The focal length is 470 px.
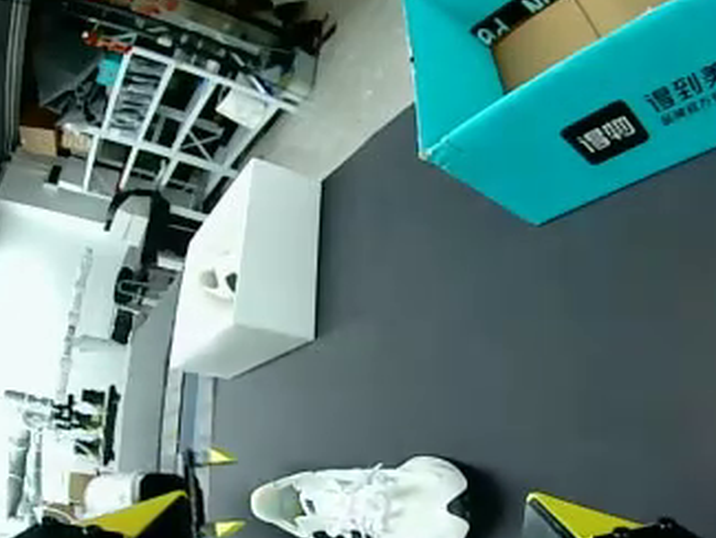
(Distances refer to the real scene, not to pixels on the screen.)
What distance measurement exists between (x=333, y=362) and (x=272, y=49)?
333.0 centimetres

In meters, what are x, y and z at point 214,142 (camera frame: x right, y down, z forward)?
(-1.432, -1.312, 4.424)

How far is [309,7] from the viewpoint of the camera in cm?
425.3

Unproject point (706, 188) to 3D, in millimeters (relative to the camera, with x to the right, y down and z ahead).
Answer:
(277, -76, 292)

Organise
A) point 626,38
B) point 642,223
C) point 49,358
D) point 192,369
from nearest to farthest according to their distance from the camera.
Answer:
point 626,38 → point 642,223 → point 192,369 → point 49,358

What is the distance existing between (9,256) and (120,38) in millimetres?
2796

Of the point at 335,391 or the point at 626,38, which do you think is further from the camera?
the point at 335,391

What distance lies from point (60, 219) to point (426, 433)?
5.245m

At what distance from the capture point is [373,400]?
56.3 cm

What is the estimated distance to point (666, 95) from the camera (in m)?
0.255

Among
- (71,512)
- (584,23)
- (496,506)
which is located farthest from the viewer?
(71,512)

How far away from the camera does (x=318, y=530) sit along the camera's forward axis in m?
0.439

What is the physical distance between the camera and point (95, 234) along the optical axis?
14.917 feet

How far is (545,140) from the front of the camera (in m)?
0.318

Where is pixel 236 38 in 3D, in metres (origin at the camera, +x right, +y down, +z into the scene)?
(-0.935, -1.839, 3.246)

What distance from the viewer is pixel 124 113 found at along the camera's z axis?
3.487 m

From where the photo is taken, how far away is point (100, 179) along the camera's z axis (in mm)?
4658

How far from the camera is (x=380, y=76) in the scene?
8.292 feet

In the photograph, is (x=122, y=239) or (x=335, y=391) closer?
(x=335, y=391)

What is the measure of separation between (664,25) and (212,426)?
1.111 m

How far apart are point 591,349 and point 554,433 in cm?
7.8

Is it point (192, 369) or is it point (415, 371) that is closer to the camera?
point (415, 371)

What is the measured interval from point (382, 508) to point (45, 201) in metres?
5.340
